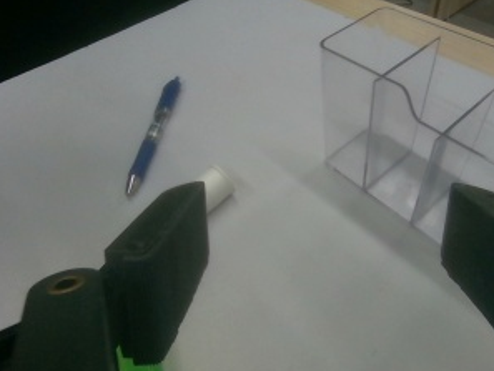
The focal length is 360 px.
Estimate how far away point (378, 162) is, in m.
0.229
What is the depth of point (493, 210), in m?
0.079
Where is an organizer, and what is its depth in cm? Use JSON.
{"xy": [436, 137], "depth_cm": 17.7}
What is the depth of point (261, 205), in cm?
26.4
